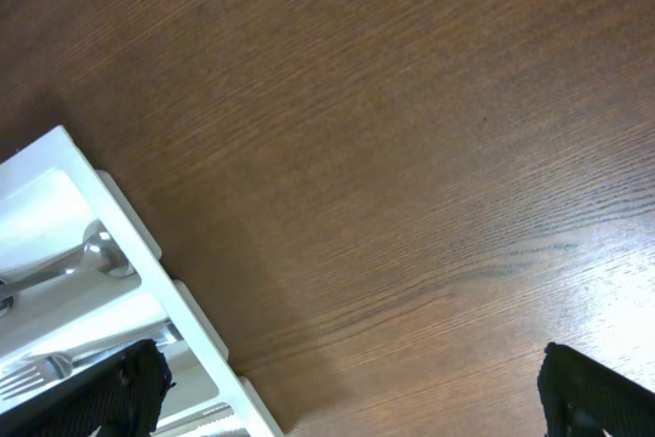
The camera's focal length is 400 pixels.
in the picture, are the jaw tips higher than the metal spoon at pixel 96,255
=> no
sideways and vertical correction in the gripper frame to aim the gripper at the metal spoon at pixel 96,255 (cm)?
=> left: 21.1 centimeters, down: 9.2 centimeters
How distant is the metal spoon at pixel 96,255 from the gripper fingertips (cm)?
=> ~31.0 centimeters
